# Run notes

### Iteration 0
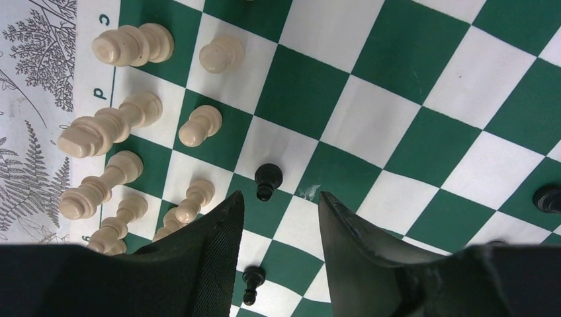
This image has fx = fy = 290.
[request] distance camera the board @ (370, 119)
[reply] 14.4 centimeters.
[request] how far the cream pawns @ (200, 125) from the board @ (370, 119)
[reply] 8.3 centimeters.
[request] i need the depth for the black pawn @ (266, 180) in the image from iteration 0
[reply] 15.5 centimeters.
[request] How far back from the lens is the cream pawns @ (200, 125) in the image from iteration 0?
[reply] 13.2 centimeters.

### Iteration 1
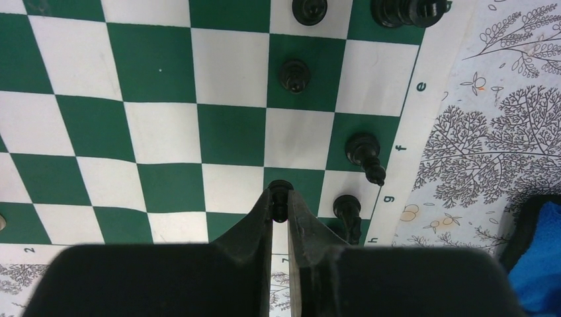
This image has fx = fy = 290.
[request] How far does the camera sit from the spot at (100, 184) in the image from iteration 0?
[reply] 13.7 centimeters.
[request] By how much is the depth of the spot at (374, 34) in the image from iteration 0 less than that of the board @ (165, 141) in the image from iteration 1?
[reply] 3.4 centimeters.
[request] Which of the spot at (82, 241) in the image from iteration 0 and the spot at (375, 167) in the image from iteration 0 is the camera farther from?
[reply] The spot at (82, 241) in the image from iteration 0.
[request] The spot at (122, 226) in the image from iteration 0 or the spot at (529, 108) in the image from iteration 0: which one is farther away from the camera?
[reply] The spot at (122, 226) in the image from iteration 0.
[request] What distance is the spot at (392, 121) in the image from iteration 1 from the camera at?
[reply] 15.8 centimeters.
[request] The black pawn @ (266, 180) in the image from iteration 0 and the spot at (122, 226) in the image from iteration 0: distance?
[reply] 8.6 centimeters.
